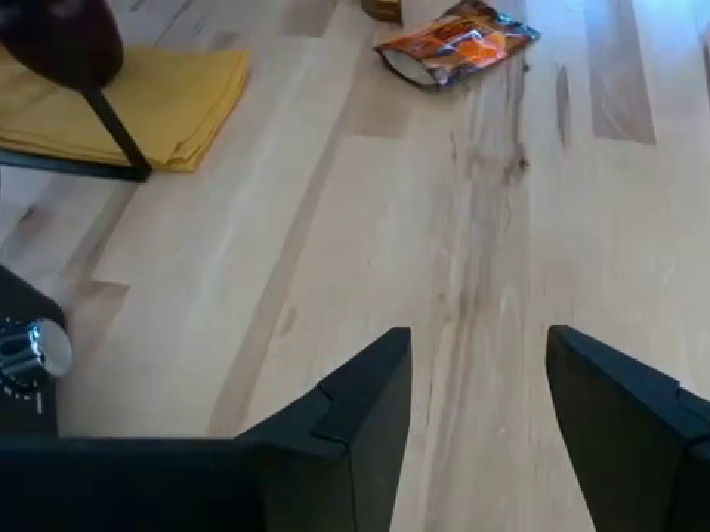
**Which way should the end effector shift to line up with the yellow cloth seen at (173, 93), left or right? Reply in plain English.**
Going by the photo, left.

**In camera terms, does the TCP go up or down to point at the yellow cloth? Reply in plain English.**
Up, in the camera frame.

**What's the camera depth reading for the yellow cloth in centimeters? Reply in plain English.**
It's 34.4 cm away.

